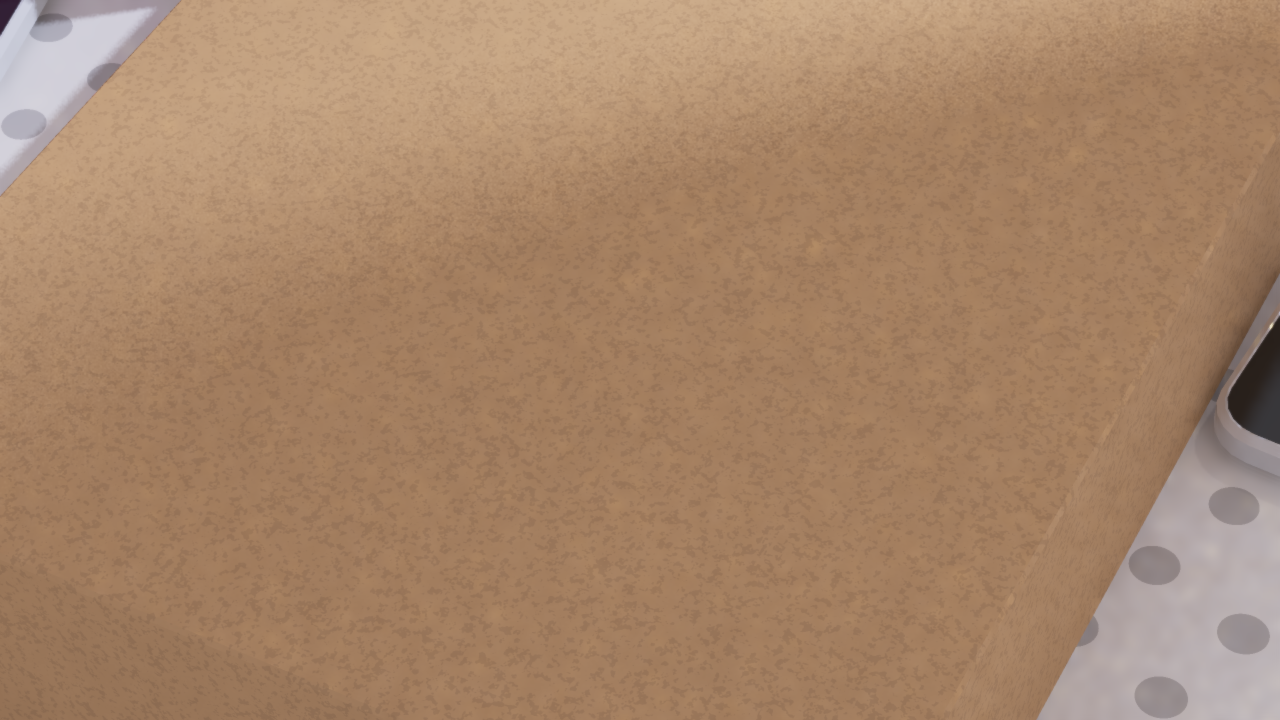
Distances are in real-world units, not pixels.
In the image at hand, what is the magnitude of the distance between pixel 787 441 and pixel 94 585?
4.86 inches

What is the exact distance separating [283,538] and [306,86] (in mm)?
117

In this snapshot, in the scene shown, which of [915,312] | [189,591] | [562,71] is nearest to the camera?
[189,591]

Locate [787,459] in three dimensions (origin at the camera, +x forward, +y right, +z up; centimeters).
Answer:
(60.8, 2.6, -1.8)

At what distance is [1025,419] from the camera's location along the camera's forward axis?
0.614 metres

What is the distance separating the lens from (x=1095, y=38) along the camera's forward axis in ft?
2.247

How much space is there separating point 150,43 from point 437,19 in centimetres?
5.7

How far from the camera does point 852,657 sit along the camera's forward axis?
577 millimetres

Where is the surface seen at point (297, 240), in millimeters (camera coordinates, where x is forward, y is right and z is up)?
(647, -64, 22)

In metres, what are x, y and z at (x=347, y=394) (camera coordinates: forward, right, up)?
(0.620, -0.052, -0.006)

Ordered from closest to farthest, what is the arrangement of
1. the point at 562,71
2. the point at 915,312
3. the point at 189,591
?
the point at 189,591 < the point at 915,312 < the point at 562,71

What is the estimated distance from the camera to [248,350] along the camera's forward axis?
0.628 m

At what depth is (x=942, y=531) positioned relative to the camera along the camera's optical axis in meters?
0.596

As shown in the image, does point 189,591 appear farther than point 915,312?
No

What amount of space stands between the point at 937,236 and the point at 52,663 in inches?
7.11

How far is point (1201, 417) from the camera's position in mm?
694

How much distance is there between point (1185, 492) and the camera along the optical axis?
68.0 centimetres

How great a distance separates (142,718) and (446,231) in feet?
0.357

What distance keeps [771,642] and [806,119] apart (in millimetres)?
130

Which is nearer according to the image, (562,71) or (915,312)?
(915,312)

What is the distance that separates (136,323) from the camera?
0.633 meters

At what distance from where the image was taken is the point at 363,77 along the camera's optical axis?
67.9 centimetres
